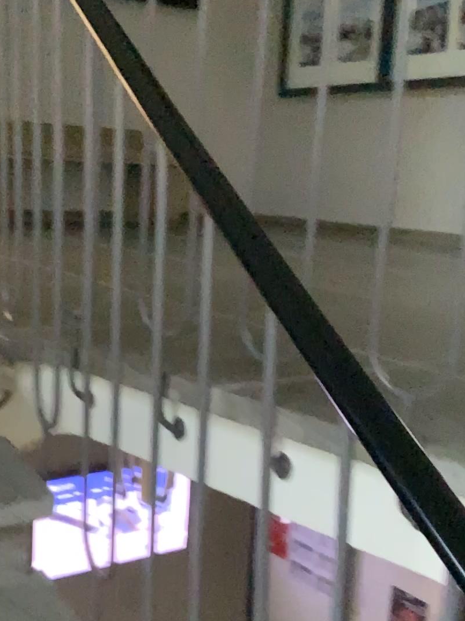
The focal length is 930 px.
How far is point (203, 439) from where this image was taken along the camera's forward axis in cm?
127

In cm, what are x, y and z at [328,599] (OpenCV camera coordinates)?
(9, 28, 89)

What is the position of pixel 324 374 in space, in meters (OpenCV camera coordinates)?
(0.08, 0.06, 0.85)

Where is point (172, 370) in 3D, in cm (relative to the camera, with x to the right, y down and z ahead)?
(-13, 13, 207)

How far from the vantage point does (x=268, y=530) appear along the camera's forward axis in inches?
39.3

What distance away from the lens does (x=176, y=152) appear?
1.06m

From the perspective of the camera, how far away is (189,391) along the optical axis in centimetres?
193

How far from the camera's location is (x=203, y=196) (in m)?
1.08

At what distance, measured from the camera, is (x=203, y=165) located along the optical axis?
1.07 metres

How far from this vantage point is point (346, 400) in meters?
0.81

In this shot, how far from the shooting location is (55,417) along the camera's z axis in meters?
1.97

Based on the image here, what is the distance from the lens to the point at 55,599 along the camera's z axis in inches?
60.5
